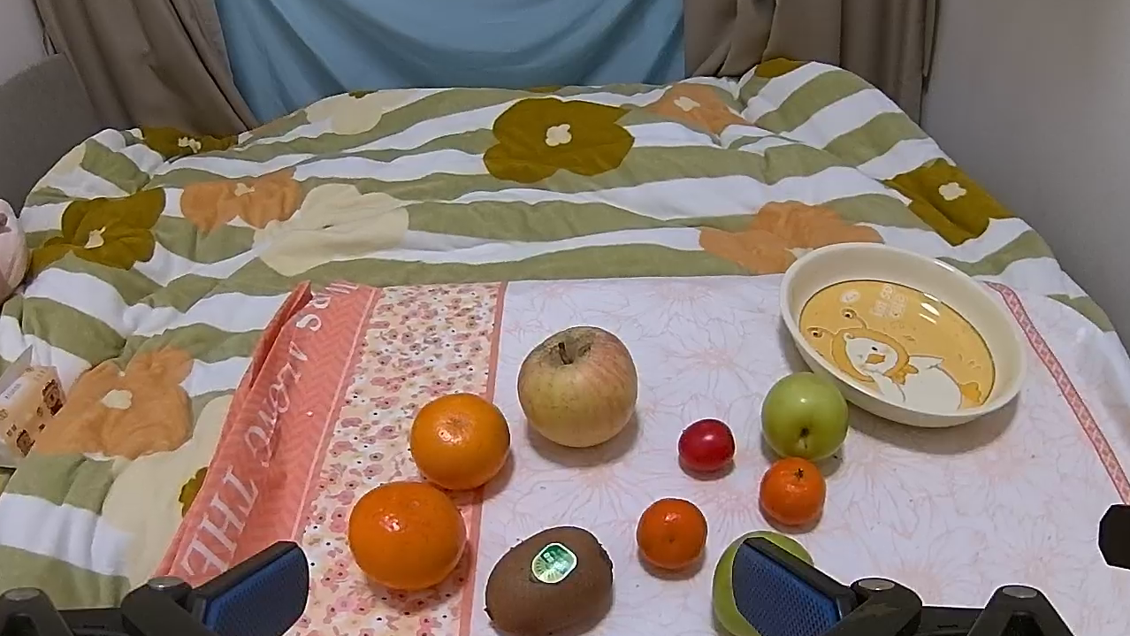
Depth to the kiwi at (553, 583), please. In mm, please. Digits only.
305
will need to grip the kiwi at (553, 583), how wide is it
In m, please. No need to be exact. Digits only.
0.06
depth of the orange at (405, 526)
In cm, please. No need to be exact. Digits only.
33
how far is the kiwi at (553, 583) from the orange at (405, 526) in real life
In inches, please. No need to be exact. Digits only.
3
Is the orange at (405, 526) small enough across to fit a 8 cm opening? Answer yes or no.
Yes.
